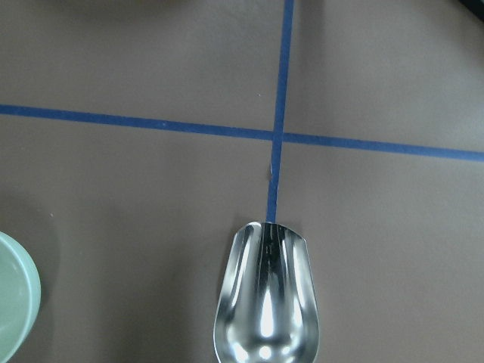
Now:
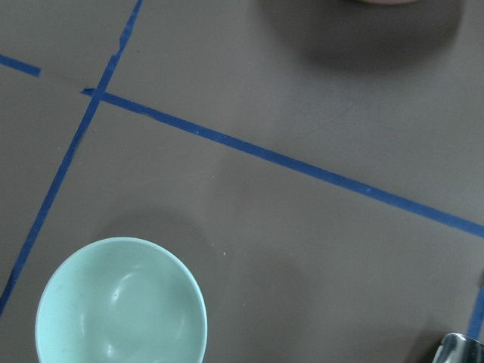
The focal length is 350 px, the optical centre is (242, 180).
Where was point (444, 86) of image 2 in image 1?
[208, 18]
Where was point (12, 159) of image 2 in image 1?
out of view
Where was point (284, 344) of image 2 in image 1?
[123, 273]
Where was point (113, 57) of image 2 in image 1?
out of view
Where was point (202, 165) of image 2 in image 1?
[9, 140]
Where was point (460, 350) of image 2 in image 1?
[257, 233]
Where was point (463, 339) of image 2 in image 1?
[258, 225]
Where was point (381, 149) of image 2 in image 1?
[167, 86]
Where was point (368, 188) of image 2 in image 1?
[164, 123]
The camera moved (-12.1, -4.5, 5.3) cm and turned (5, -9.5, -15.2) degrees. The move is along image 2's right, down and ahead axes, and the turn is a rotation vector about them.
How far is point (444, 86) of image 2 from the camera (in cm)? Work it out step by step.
Match in image 1: (208, 18)
Lens distortion: small
With the camera's turn undone = (208, 18) rotated by (-5, 9.5, 15.2) degrees = (304, 57)
Disparity in x = 304 - 444 = -140 px
Pixels from centre = 304 - 242 = 62 px
Depth = (focal length · move right - pixels from centre · move ahead) / disparity = (350 · (-12.1) - 62 · 5.3) / (-140) = (-4235 - 328.6) / (-140) = -4563.6 / (-140) = 32.6 cm
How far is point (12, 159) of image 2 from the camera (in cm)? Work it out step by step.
Match in image 1: out of view, so can't triangulate
Estimated depth ≈ 35.5 cm
